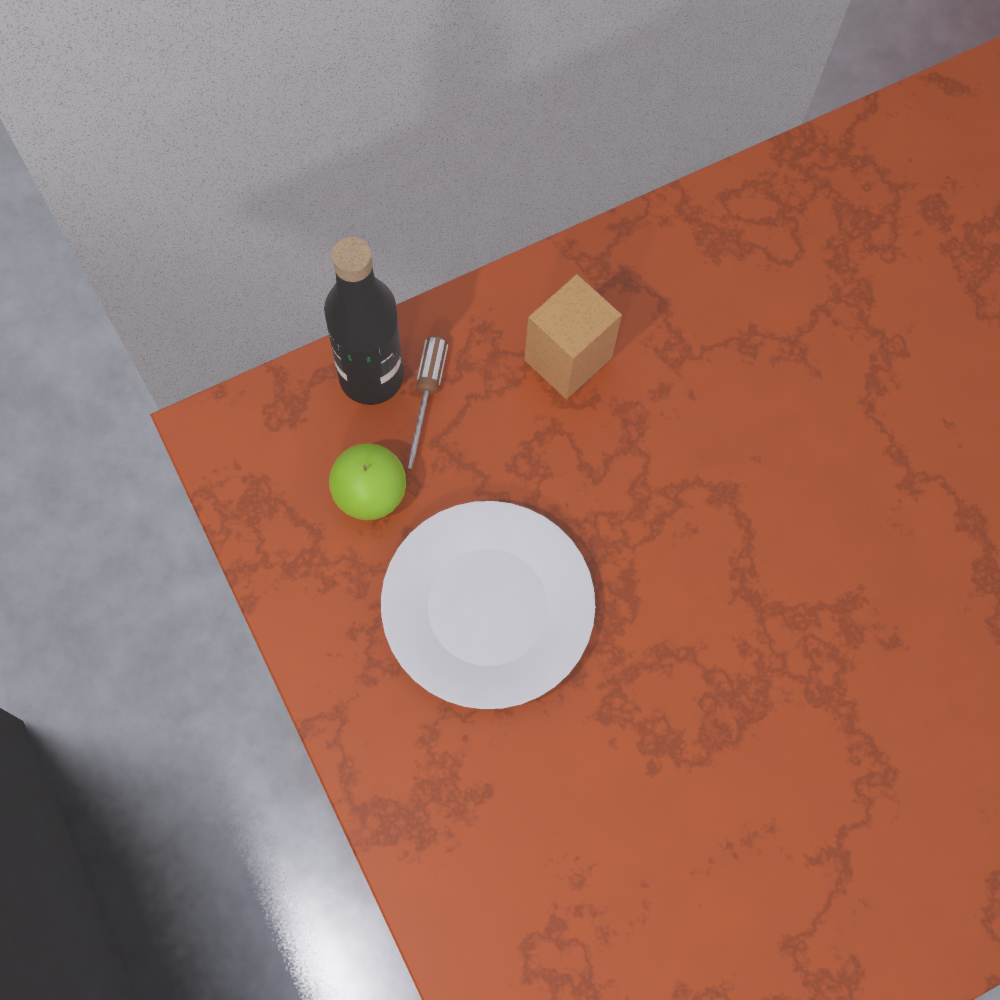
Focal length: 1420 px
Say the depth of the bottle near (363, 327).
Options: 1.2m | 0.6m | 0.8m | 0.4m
1.2m
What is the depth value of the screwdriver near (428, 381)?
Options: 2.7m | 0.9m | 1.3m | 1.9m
1.3m
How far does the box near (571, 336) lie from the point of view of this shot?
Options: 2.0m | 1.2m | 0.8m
1.2m
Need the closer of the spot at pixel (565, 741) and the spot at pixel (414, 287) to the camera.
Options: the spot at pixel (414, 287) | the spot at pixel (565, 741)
the spot at pixel (565, 741)
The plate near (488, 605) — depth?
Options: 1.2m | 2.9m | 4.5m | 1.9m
1.2m
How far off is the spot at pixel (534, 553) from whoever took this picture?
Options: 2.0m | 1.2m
1.2m
